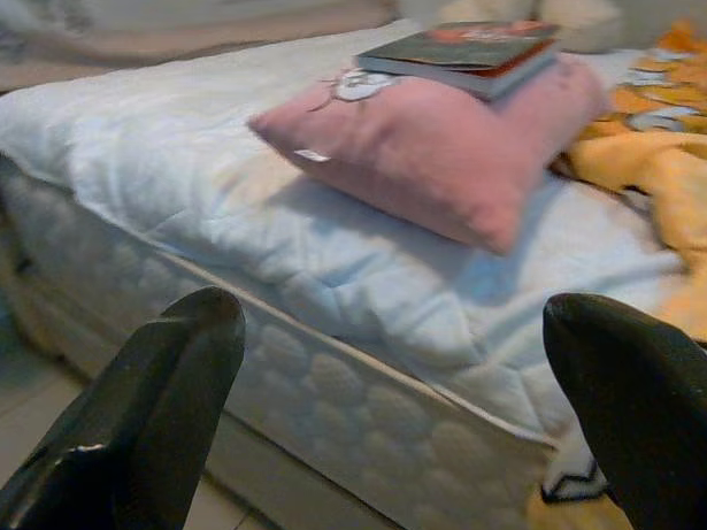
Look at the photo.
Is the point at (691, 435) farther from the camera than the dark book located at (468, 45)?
No.
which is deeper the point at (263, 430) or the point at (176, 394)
The point at (263, 430).
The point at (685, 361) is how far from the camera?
2.7 inches.
